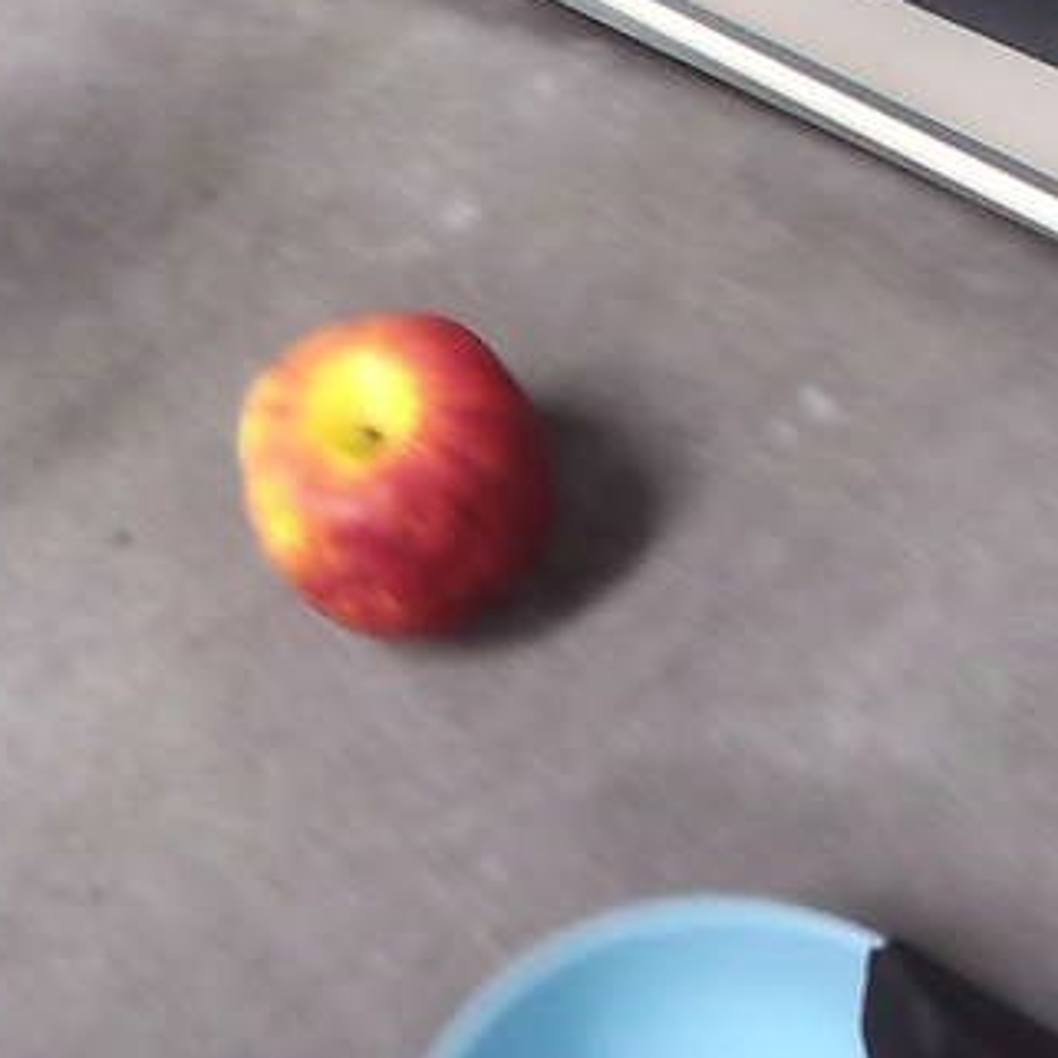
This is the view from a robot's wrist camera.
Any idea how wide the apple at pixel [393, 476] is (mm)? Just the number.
71
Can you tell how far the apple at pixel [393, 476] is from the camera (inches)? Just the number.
12.8
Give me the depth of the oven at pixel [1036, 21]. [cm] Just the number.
31.1
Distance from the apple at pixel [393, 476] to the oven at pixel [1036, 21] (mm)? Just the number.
164
